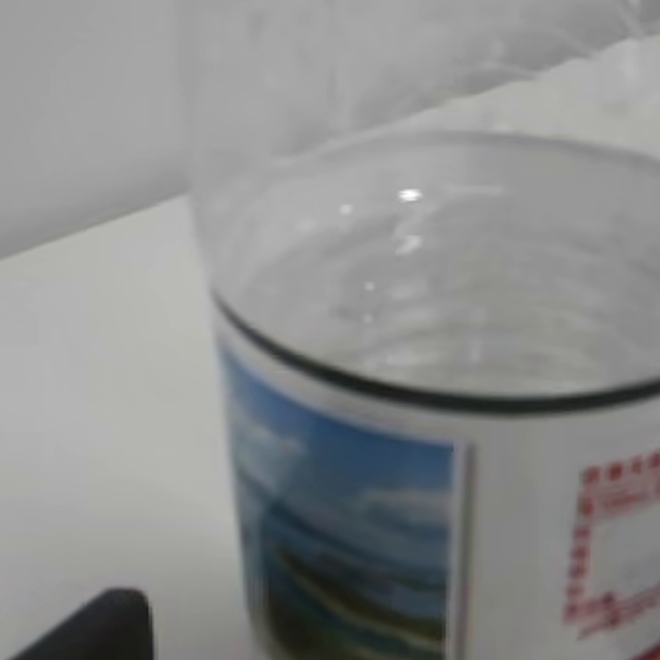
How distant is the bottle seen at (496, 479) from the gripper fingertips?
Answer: 4.4 cm, roughly.
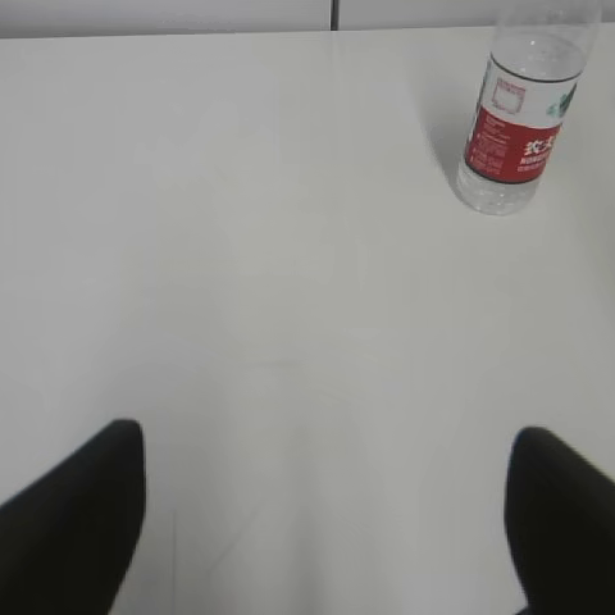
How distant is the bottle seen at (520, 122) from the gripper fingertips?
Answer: 35.8 cm, roughly.
